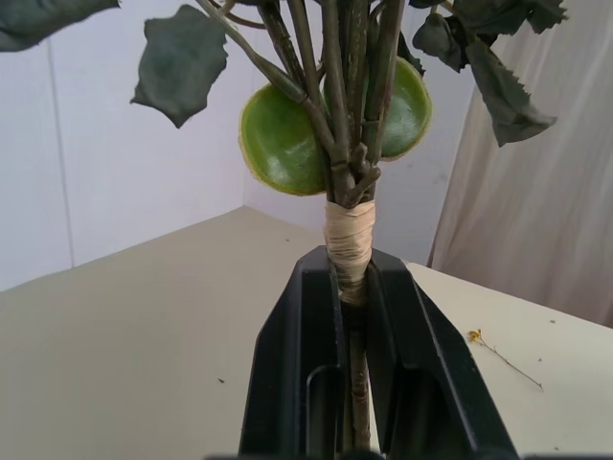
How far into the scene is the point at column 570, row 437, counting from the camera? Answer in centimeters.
37.8 centimeters

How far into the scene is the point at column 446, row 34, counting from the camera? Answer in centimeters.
9.8 centimeters

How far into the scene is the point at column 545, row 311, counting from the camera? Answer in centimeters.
61.3 centimeters

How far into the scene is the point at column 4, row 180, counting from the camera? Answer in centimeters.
45.1 centimeters

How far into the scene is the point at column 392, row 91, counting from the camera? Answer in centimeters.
7.8 centimeters

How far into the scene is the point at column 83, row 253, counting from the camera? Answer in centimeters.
57.3 centimeters

